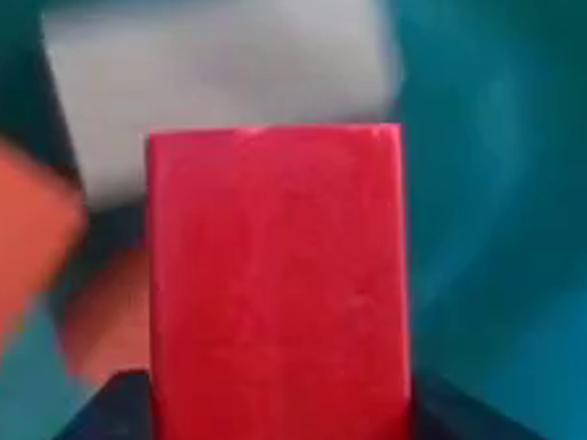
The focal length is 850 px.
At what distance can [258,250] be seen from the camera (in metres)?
0.095

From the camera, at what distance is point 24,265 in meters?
0.141

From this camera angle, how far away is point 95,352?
0.151 metres

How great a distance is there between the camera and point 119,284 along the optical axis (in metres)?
0.159

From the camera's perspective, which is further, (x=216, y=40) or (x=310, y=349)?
(x=216, y=40)

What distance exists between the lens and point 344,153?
99 mm

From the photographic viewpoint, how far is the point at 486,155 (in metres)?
0.206

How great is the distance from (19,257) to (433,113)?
0.102 m

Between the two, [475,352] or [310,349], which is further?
[475,352]

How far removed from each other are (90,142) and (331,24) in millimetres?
50

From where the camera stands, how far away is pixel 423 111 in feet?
0.651

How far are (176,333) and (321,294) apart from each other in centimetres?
1.7

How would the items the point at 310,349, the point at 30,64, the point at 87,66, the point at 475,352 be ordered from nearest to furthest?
the point at 310,349 < the point at 87,66 < the point at 30,64 < the point at 475,352

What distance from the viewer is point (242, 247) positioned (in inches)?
3.73

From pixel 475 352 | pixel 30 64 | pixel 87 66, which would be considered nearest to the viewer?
pixel 87 66

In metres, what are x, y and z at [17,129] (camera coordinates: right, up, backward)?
(-0.056, 0.018, -0.168)

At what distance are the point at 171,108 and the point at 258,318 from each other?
6.8 centimetres

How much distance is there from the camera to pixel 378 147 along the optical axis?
10.0 cm

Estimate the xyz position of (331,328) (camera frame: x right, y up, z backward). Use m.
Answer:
(0.004, -0.012, -0.095)

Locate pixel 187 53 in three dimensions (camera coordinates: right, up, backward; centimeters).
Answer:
(-1.9, 2.9, -15.1)

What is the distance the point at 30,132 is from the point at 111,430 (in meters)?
0.100

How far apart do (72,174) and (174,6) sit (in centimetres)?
3.5
